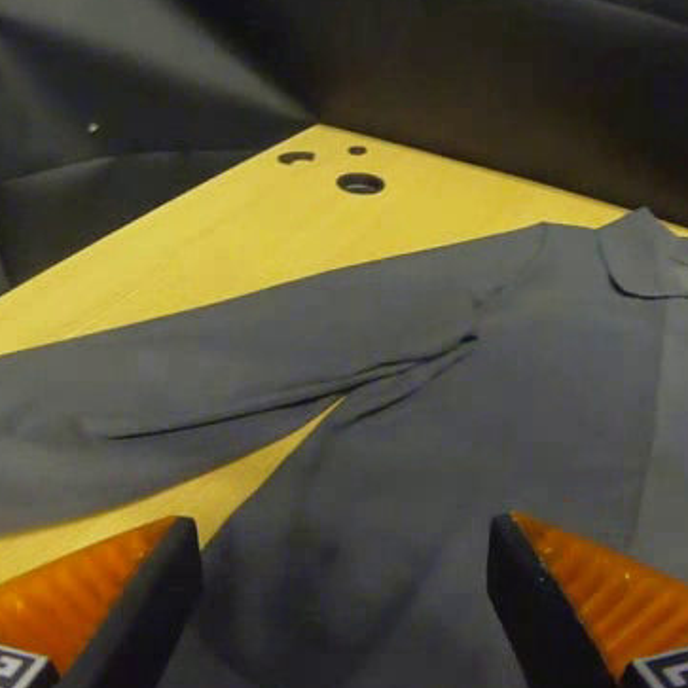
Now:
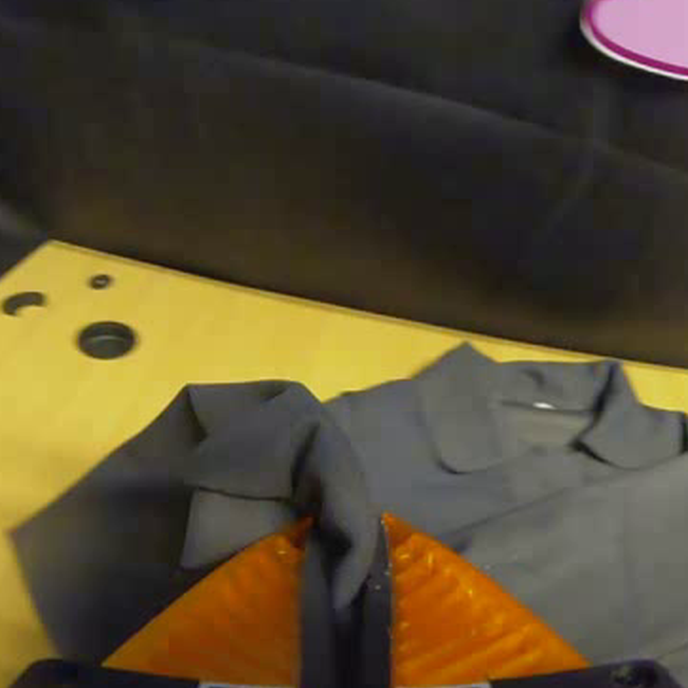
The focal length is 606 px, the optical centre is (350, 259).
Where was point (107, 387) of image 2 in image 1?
[356, 211]
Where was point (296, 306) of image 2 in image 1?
[513, 179]
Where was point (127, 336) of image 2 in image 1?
[377, 183]
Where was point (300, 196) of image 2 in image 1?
[519, 82]
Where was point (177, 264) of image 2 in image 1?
[419, 145]
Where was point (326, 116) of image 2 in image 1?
[538, 19]
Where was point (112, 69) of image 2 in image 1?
out of view
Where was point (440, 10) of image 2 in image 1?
out of view
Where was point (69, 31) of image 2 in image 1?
out of view
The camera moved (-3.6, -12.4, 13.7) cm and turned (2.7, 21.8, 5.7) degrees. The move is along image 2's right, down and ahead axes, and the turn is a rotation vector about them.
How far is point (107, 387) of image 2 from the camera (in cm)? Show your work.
In image 1: (356, 211)
Lens distortion: too large to triangulate
Estimated depth ≈ 43.0 cm
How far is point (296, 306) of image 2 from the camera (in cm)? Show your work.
In image 1: (513, 179)
Lens distortion: too large to triangulate
Estimated depth ≈ 55.3 cm
